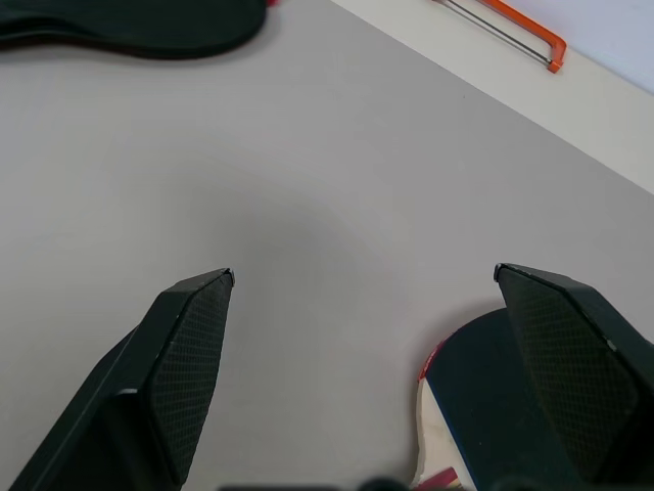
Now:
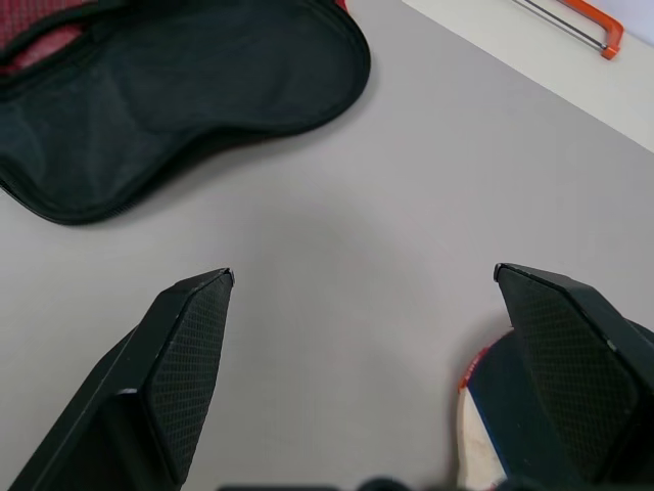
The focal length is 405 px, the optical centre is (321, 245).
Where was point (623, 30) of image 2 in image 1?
[566, 45]
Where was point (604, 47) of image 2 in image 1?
[549, 61]
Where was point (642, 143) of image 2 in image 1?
[584, 149]
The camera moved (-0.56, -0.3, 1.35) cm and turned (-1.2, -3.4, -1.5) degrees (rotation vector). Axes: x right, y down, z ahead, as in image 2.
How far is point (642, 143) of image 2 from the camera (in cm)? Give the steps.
Match in image 1: (584, 149)
Lens distortion: small
With the camera's turn undone = (584, 149) rotated by (1.2, 3.4, 1.5) degrees = (624, 143)
Shift in x = 624 − 642 = -18 px
Pixels from centre = 624 − 321 = 303 px
Depth = (focal length × move right − pixels from centre × move ahead) ÷ shift = (405 × (-0.56) − 303 × 1.35) ÷ (-18) = (-226.8 − 409.05) ÷ (-18) = -635.85 ÷ (-18) = 35.3 cm
